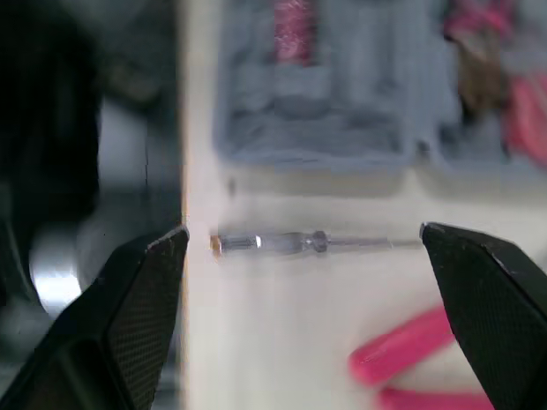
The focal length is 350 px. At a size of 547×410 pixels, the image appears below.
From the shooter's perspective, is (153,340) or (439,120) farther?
(439,120)

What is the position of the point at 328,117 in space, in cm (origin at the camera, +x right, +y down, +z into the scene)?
(3.2, -5.1, 20.2)

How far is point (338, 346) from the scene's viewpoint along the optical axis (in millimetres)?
200

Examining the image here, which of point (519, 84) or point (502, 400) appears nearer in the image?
point (502, 400)

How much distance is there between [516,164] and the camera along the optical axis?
0.20m

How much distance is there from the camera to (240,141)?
0.19 m

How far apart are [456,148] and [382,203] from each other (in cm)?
5.3

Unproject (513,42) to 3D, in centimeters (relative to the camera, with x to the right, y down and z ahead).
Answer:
(14.6, -9.9, 20.8)

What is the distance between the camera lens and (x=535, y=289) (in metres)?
0.06

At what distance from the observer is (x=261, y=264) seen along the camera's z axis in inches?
7.95

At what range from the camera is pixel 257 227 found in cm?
20.3

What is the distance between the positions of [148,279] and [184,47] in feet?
0.60

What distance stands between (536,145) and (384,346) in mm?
144

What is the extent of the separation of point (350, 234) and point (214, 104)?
0.11 metres

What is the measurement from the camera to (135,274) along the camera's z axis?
0.218 ft

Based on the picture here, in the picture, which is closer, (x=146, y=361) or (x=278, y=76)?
(x=146, y=361)

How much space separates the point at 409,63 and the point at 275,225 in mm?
124

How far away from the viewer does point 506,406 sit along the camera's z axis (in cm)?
6.5

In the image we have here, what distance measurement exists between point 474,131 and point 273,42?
0.13m

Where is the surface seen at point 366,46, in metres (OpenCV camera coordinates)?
(0.056, -0.095, 0.206)

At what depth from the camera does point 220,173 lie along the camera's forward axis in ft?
0.67
